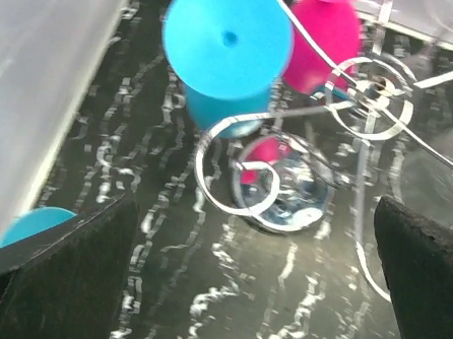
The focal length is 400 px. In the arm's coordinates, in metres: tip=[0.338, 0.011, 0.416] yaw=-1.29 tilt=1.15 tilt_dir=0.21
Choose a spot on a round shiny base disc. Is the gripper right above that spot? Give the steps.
Round shiny base disc: pixel (302, 167)
Where the gripper would land: (214, 248)
Gap right in the picture ≈ 0.116 m
Gap up in the picture ≈ 0.108 m
Picture right, in the arm's axes = (cos(yaw), sin(yaw)) = (cos(-1.29), sin(-1.29)) = (0.277, -0.961)
Picture up, in the arm's axes = (-sin(yaw), cos(yaw)) = (0.961, 0.277)
Move = gap right × picture right + gap up × picture up = 0.116 × (0.277, -0.961) + 0.108 × (0.961, 0.277) = (0.136, -0.082) m
New position = tip + move = (0.338, 0.011) + (0.136, -0.082) = (0.474, -0.071) m
Length of the move = √(0.136² + (-0.082)²) = 0.159 m
Lined up (within 0.02 m)? 0.159 ≥ 0.02, so no
